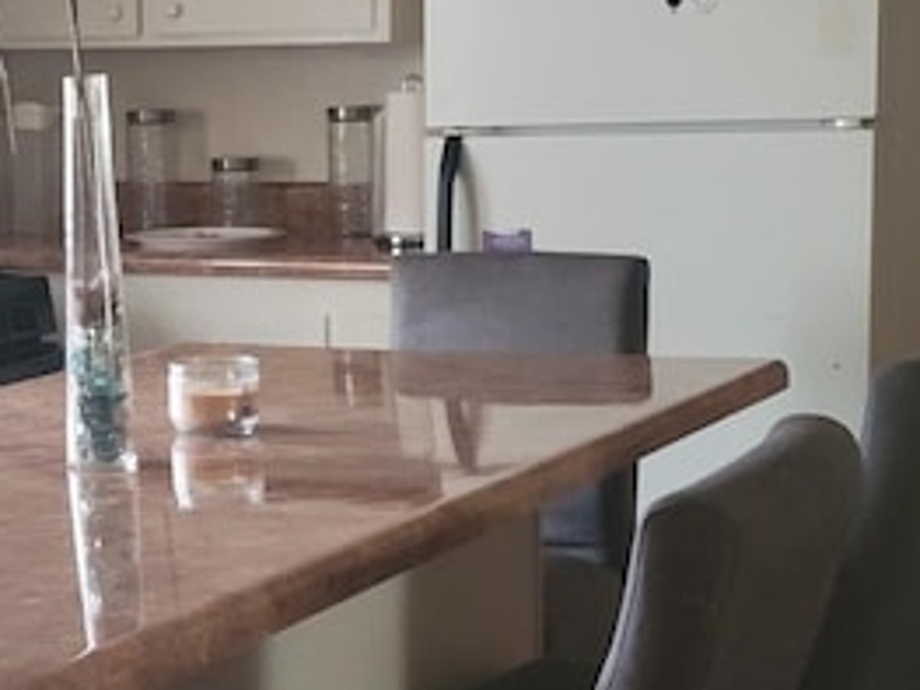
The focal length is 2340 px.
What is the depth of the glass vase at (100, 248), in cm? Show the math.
Edges: (85, 73), (102, 467)
Actual span ~ 36.2 cm
Span in the image = sqrt((102 - 85)**2 + (467 - 73)**2) = 394 px
Distance = focal length * actual span / span in the image = 2340 * 36.2 / 394 = 215.0 cm
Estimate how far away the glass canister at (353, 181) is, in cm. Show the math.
Edges: (353, 105), (353, 241)
Actual span ~ 28.1 cm
Span in the image = 241 - 105 = 136 px
Distance = focal length * actual span / span in the image = 2340 * 28.1 / 136 = 483.5 cm
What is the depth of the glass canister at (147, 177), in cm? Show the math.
Edges: (151, 107), (151, 231)
Actual span ~ 26.8 cm
Span in the image = 231 - 107 = 124 px
Distance = focal length * actual span / span in the image = 2340 * 26.8 / 124 = 505.7 cm
